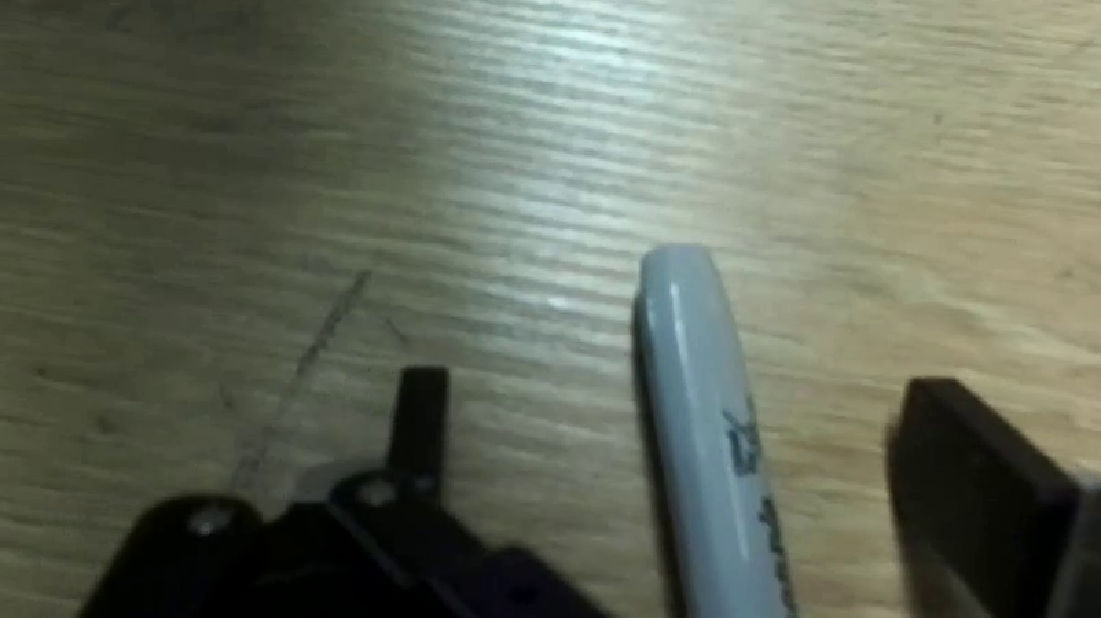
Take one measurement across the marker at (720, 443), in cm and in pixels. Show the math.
True size ≈ 1.5 cm
Endpoints: (658, 456), (759, 436)
Size in pixels = √((759 − 658)² + (456 − 436)²) = 103 px
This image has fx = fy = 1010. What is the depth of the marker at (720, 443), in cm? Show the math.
Depth = focal length × true size ÷ size in pixels = 1010 × 1.5 ÷ 103 = 14.7 cm
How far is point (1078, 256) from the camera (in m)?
0.173
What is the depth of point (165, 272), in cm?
18.1
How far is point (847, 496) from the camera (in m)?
0.165
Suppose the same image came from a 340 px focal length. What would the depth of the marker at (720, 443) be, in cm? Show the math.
Depth = focal length × true size ÷ size in pixels = 340 × 1.5 ÷ 103 = 5.0 cm
